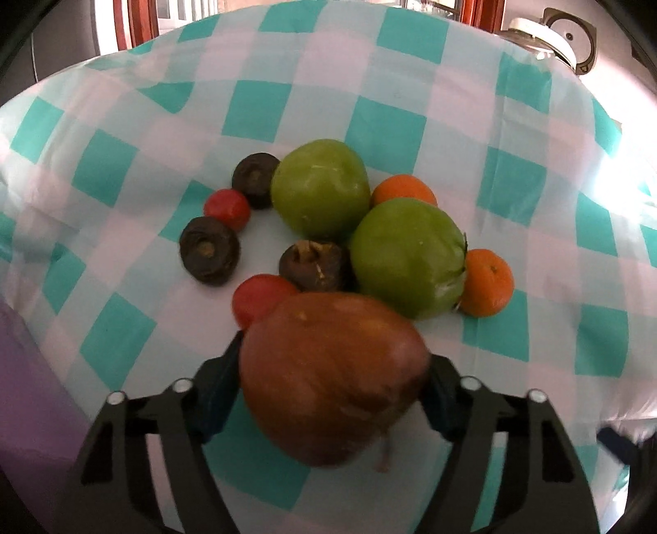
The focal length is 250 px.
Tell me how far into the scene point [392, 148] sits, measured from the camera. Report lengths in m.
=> 0.169 meters
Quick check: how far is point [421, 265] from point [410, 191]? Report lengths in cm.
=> 6.0 centimeters
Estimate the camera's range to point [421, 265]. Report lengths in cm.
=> 9.9 centimeters
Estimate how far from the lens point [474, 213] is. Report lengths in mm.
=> 168 millimeters
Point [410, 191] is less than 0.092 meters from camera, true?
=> no
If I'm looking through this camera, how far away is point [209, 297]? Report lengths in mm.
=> 137 millimeters
